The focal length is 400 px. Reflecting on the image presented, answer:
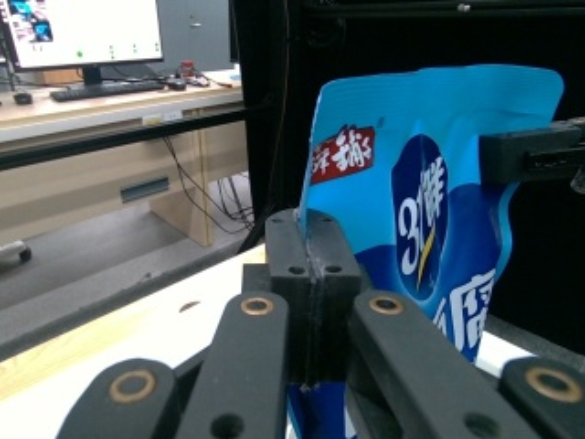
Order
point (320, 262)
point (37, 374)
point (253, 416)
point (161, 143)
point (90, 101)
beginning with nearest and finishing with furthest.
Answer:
point (253, 416) < point (320, 262) < point (37, 374) < point (90, 101) < point (161, 143)

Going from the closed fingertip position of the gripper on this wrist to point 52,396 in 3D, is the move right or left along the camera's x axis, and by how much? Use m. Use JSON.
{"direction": "left", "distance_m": 0.277}

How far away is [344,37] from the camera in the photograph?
1.417 m

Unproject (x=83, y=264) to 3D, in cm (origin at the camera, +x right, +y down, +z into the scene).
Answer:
(-95.7, 20.5, 173.4)

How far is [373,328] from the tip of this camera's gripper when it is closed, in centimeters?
5.0

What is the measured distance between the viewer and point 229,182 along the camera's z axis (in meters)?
2.008

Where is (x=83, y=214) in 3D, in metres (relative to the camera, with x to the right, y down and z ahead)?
(-0.794, -0.017, 1.439)

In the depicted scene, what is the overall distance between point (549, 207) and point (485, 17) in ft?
1.771

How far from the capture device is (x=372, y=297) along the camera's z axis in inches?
2.98

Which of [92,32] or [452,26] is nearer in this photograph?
[452,26]

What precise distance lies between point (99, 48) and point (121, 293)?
1021mm

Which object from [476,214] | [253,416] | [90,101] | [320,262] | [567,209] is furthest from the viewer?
[90,101]

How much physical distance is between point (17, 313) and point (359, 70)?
1565 millimetres

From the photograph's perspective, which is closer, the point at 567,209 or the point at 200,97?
the point at 567,209

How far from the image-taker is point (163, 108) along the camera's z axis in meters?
1.472

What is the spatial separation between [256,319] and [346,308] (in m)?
0.022

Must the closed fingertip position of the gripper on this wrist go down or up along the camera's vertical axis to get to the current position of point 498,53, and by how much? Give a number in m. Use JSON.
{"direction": "up", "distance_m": 0.450}

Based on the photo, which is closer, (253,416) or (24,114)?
(253,416)

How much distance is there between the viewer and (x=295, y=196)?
165.9cm

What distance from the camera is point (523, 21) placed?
103.6 centimetres

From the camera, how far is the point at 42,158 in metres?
0.983

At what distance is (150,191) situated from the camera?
1609 millimetres

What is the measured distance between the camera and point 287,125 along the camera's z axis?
59.51 inches

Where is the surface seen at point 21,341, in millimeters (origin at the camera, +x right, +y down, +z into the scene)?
(-958, 430, 1314)

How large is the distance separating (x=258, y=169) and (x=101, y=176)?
1.985 feet

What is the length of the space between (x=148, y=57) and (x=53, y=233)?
103.2cm

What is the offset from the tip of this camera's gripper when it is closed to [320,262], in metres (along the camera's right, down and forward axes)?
(0.006, 0.002, -0.026)
